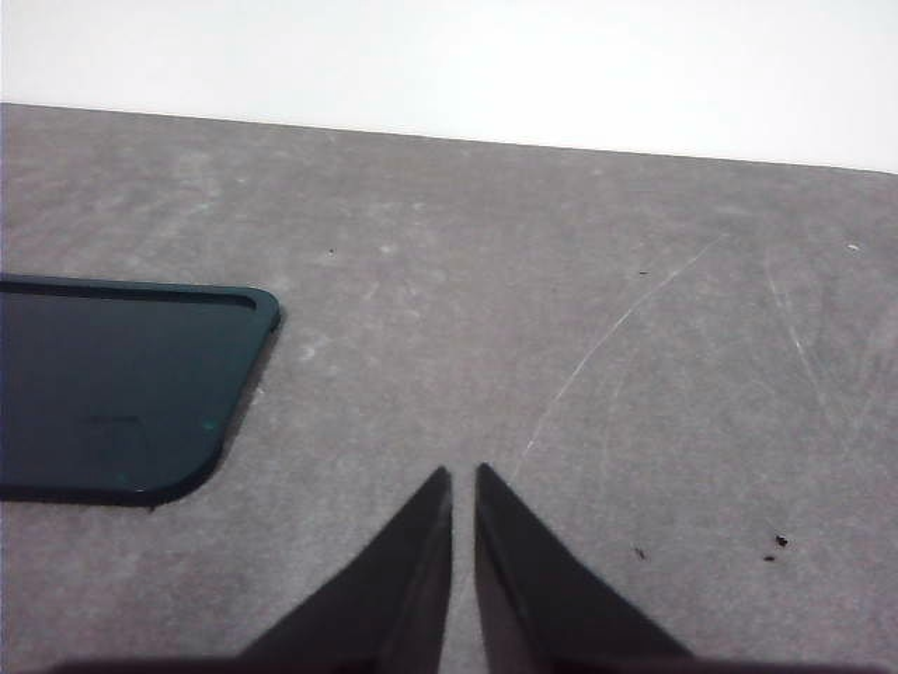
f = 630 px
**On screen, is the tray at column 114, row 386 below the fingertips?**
no

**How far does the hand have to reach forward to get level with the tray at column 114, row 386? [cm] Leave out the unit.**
17.4

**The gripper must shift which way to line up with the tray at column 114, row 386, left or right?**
left

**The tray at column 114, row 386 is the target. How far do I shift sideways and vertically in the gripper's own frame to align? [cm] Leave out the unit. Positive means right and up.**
-16.8, -6.2

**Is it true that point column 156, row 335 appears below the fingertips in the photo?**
no

